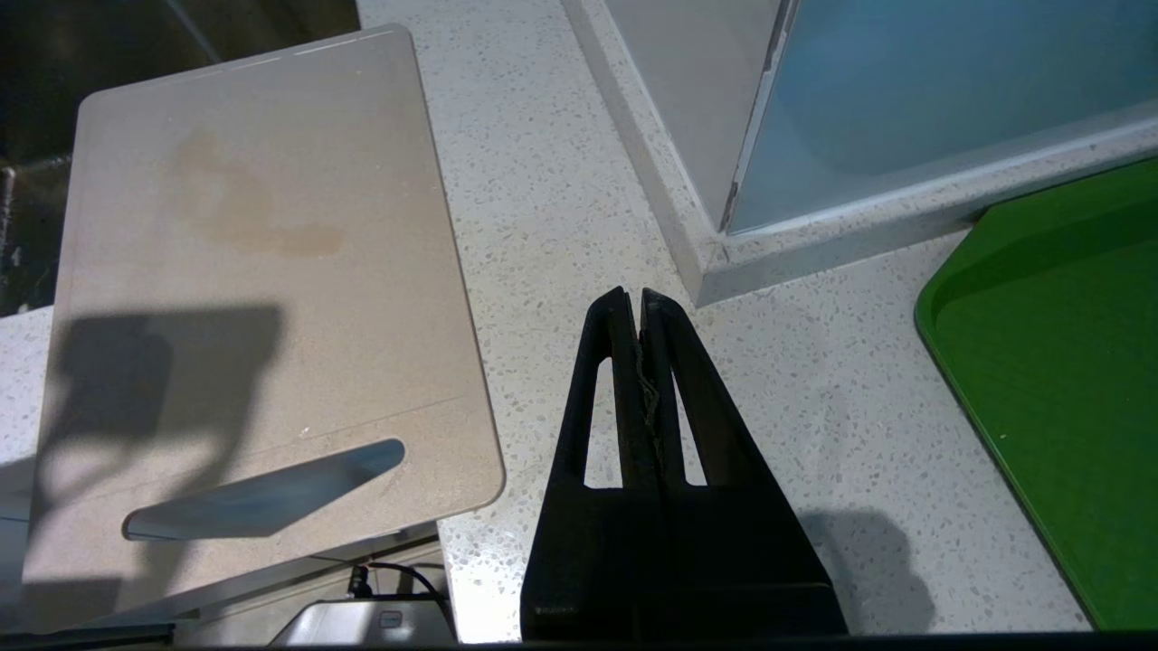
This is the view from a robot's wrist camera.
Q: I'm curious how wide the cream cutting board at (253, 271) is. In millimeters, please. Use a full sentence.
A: In reality, the cream cutting board at (253, 271) is 274 mm wide.
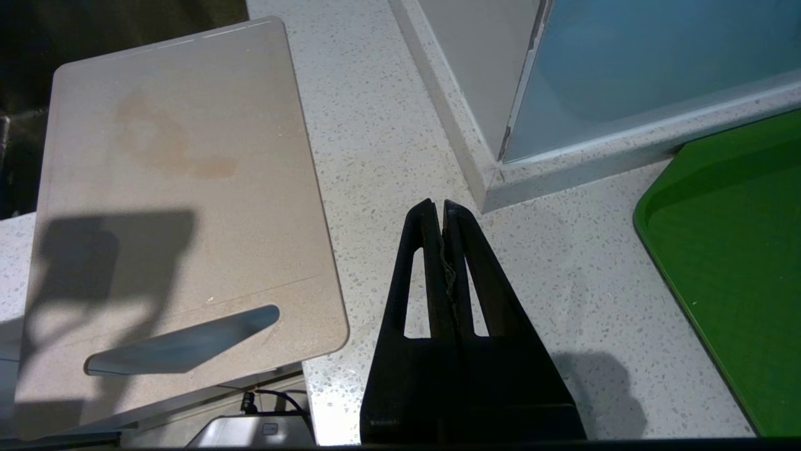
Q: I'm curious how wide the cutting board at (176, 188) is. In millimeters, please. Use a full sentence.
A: In reality, the cutting board at (176, 188) is 274 mm wide.
